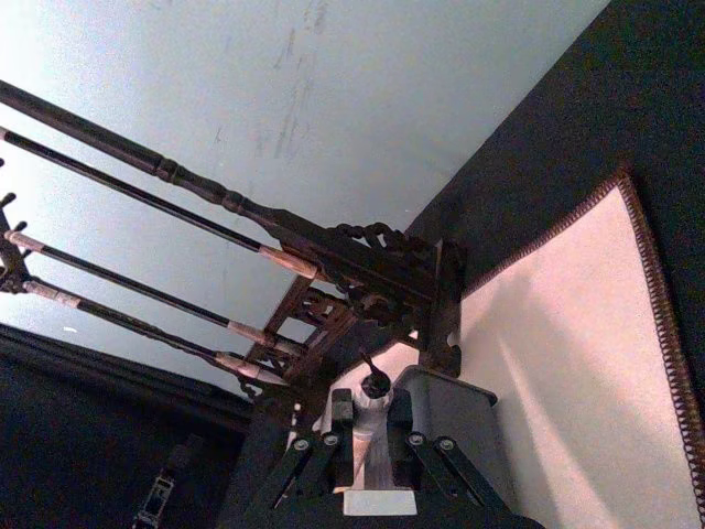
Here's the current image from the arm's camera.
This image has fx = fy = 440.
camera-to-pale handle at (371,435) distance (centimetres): 16.2
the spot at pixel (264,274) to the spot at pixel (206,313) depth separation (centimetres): 26.5
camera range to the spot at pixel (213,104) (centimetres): 40.7
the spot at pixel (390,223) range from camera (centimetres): 48.6
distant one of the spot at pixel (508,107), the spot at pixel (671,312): spot at pixel (508,107)
